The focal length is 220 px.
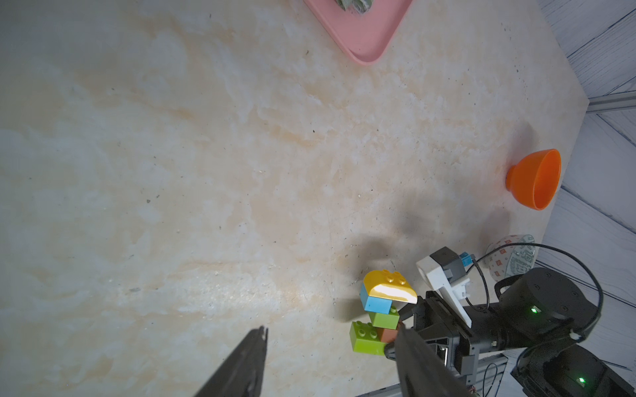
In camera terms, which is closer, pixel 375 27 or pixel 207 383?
pixel 207 383

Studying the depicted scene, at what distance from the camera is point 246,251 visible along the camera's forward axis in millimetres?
236

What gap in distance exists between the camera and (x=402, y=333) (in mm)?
88

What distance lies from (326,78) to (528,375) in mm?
403

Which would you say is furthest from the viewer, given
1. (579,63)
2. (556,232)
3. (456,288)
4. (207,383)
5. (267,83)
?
(556,232)

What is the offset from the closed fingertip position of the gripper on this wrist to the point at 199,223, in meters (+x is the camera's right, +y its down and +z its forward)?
(-0.118, -0.037, 0.114)

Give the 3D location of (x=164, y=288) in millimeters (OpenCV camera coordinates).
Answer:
(-148, 70, 206)

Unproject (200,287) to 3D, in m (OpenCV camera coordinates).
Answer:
(-0.123, 0.074, 0.221)

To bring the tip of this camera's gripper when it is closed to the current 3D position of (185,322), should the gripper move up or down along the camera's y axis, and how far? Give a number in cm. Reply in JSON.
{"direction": "down", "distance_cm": 5.5}

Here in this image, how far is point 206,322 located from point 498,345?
1.129ft

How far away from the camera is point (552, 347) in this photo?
0.800 ft

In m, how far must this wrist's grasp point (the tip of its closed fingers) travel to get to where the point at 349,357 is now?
0.297

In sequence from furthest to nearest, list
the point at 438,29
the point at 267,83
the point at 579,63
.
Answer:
1. the point at 579,63
2. the point at 438,29
3. the point at 267,83

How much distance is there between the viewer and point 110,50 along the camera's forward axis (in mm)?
160

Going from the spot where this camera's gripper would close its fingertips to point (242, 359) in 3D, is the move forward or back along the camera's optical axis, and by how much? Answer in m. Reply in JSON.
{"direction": "back", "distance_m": 0.023}

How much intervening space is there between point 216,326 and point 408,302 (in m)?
0.222

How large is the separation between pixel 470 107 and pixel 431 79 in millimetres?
104

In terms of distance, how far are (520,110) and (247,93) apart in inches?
20.49

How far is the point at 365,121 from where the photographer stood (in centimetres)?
27.4

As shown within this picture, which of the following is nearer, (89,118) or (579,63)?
(89,118)

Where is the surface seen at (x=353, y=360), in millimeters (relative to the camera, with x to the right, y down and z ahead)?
(45, 221, 346)

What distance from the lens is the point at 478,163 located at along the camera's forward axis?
40.4 cm

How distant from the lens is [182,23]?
0.578ft

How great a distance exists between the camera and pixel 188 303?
218 millimetres

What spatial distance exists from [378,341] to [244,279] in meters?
0.183

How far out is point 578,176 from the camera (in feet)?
1.988

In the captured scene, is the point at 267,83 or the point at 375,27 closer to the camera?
the point at 267,83
